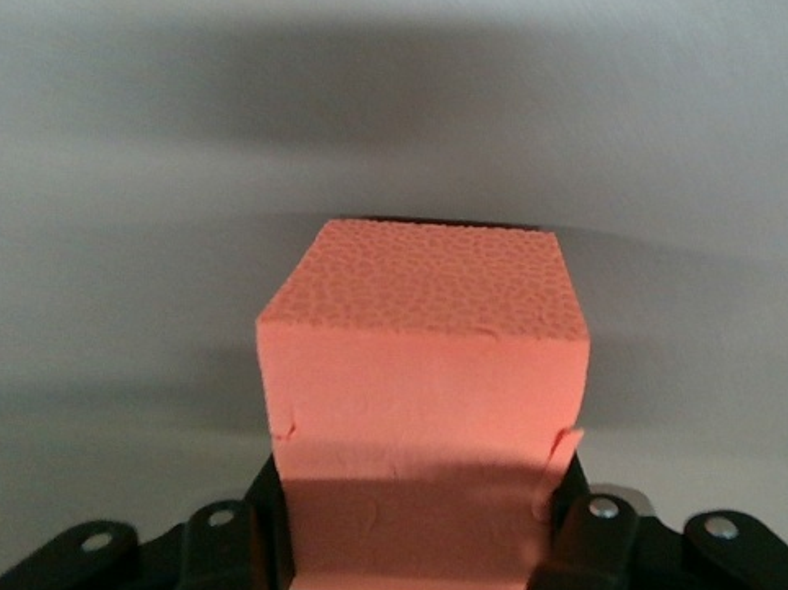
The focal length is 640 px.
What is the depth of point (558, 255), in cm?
15.0
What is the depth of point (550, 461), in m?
0.121
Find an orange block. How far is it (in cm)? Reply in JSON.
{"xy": [424, 348], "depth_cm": 11.1}
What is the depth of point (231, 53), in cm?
16.1
